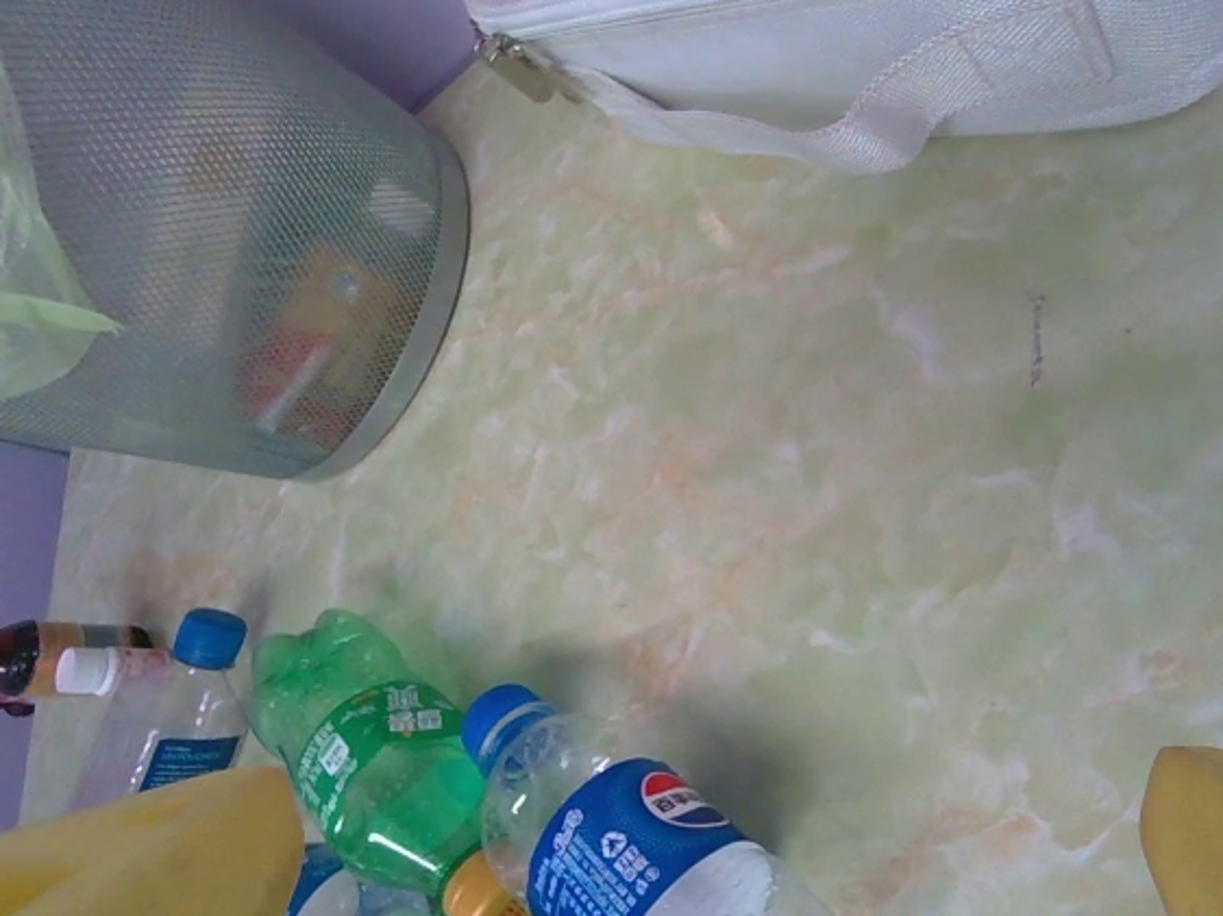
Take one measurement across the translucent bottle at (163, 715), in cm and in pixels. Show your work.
True size ≈ 6.8 cm
Opposite edges: (113, 695), (238, 745)
Size in the image = √((238 - 113)² + (745 - 695)²) = 135 px
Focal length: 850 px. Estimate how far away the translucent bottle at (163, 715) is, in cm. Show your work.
Depth = focal length · true size / size in the image = 850 · 6.8 / 135 = 42.8 cm
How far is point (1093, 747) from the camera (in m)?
0.209
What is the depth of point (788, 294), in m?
0.298
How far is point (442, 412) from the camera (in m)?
0.405
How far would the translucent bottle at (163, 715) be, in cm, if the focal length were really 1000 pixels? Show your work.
Depth = focal length · true size / size in the image = 1000 · 6.8 / 135 = 50.4 cm
